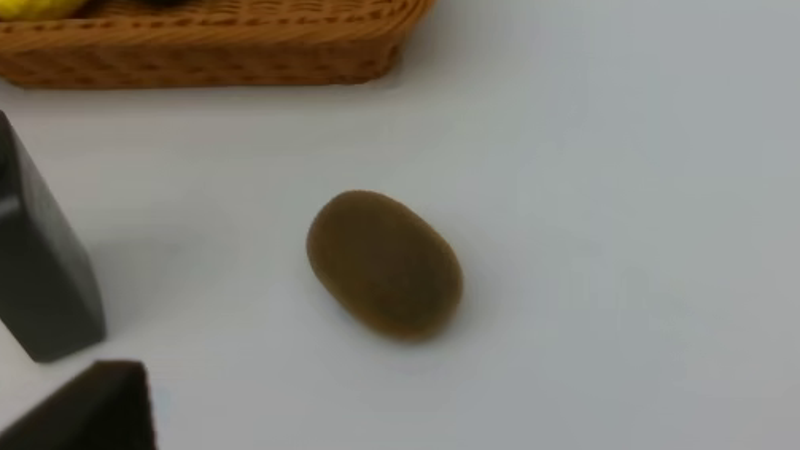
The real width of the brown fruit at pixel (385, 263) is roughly 5 cm.
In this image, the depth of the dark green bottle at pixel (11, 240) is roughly 38 cm.
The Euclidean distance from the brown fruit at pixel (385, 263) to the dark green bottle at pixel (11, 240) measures 15 cm.
